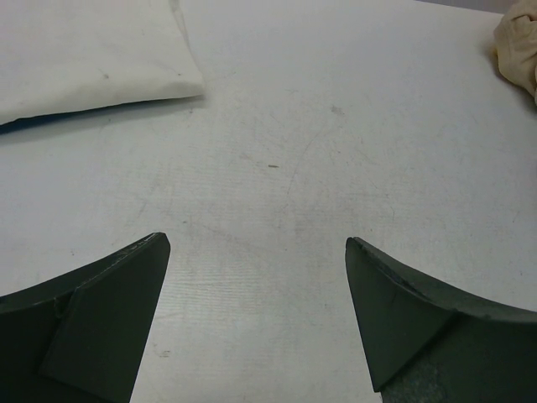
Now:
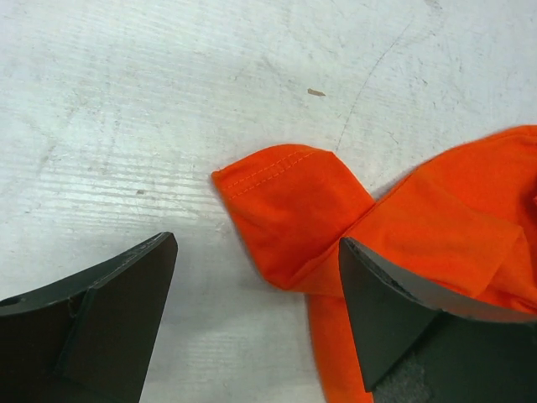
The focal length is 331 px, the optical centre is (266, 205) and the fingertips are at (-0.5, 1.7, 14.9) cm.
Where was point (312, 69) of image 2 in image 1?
[269, 155]
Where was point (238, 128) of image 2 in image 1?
[232, 188]
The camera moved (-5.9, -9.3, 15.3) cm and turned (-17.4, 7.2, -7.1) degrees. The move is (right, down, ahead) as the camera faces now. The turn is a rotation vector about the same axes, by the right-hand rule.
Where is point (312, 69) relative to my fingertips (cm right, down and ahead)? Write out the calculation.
Same point in image 1: (269, 155)
Lens distortion: small
Corrected for the turn = (269, 155) rotated by (17.4, -7.2, 7.1) degrees = (239, 41)
Disparity in x = 239 - 312 = -73 px
Pixels from centre = 239 - 266 = -27 px
Depth = (focal length * move right - pixels from centre * move ahead) / disparity = (331 * (-5.9) - (-27) * 15.3) / (-73) = (-1952.9 - (-413.1)) / (-73) = -1539.8 / (-73) = 21.1 cm
Right of the camera = (x - centre x) * depth / focal length = (312 - 266) * 21.1 / 331 = 2.9 cm
Down from the camera = (y - centre y) * depth / focal length = (69 - 205) * 21.1 / 331 = -8.7 cm
Offset = (right, down, depth) - fingertips = (2.9, -8.7, 21.1) - (-0.5, 1.7, 14.9) = (3.4, -10.4, 6.2) cm
Would closing now pinch that exact spot? no
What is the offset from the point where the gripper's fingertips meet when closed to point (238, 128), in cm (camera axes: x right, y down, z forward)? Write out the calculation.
Same point in image 1: (232, 188)
Lens distortion: small
Corrected for the turn = (232, 188) rotated by (17.4, -7.2, 7.1) degrees = (194, 74)
Disparity in y = 74 - 128 = -54 px
Pixels from centre = 74 - 205 = -131 px
Depth = (focal length * move down - pixels from centre * move ahead) / disparity = (331 * (-9.3) - (-131) * 15.3) / (-54) = (-3078.3 - (-2004.3)) / (-54) = -1074 / (-54) = 19.9 cm
Right of the camera = (x - centre x) * depth / focal length = (238 - 266) * 19.9 / 331 = -1.7 cm
Down from the camera = (y - centre y) * depth / focal length = (128 - 205) * 19.9 / 331 = -4.6 cm
Offset = (right, down, depth) - fingertips = (-1.7, -4.6, 19.9) - (-0.5, 1.7, 14.9) = (-1.2, -6.3, 5.0) cm
Would closing now pinch that exact spot? no
